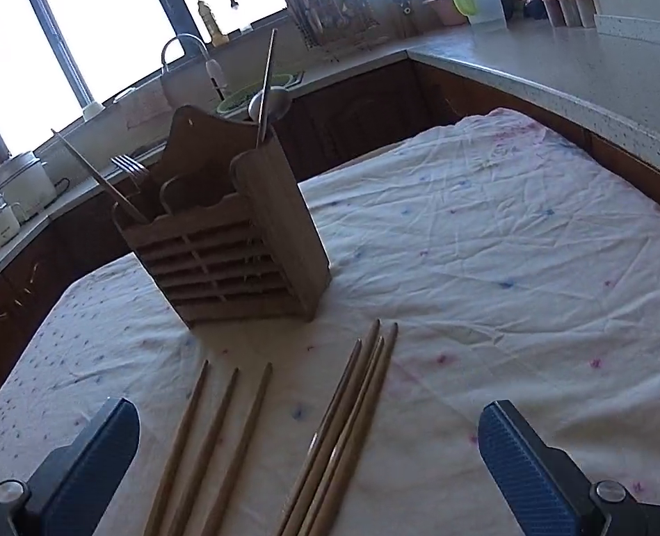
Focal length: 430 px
Please report the distance between the lens and the fork at (131,168). No need to be exact.
Answer:
Roughly 376mm.
Would the surface at (364,36) be more than 800mm from the camera in this shot? Return a boolean.
Answer:
True
How much more distant from the viewpoint is the surface at (65,226) than the surface at (145,368)? No need to be exact.
Answer:
Roughly 1067mm.
